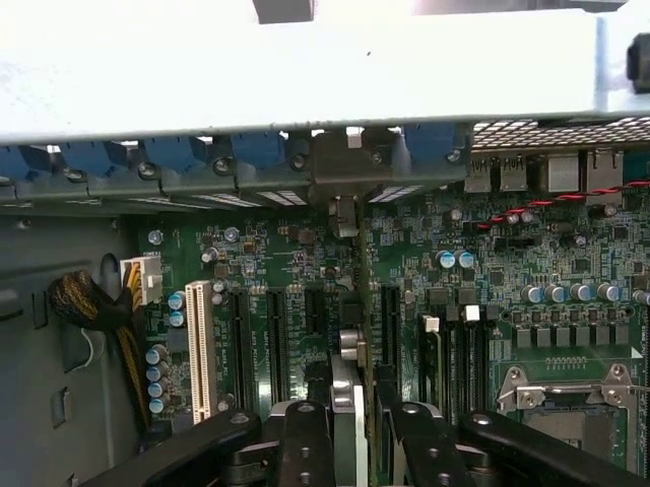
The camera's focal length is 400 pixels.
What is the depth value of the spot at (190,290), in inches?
8.0in
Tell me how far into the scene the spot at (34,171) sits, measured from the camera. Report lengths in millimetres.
100mm
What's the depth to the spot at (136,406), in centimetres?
21.5cm
